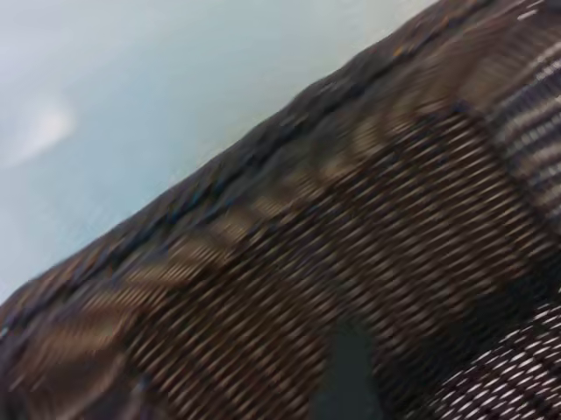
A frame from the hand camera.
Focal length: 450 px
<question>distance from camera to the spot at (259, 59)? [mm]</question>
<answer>Depth: 237 mm.</answer>
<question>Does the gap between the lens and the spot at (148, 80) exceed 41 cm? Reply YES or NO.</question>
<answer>NO</answer>
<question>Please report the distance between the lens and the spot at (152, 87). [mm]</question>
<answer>232 mm.</answer>
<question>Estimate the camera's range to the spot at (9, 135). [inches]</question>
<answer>Looks like 9 in.</answer>
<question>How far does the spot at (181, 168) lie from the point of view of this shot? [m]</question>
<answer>Around 0.23 m.</answer>
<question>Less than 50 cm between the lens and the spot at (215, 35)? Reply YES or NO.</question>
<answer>YES</answer>
